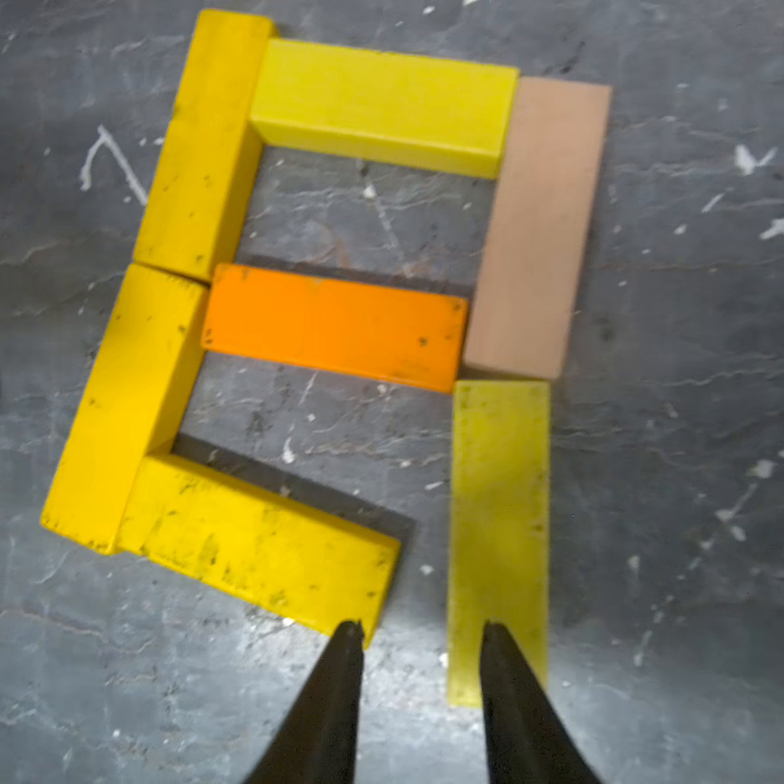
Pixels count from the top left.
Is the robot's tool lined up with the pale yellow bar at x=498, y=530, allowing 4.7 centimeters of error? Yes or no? yes
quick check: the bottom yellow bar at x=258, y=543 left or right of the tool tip Left for the bottom yellow bar at x=258, y=543.
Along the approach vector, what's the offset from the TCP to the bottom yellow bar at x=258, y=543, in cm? I'd say 4.3 centimeters.
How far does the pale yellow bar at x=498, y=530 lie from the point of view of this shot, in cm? 13.1 centimeters.
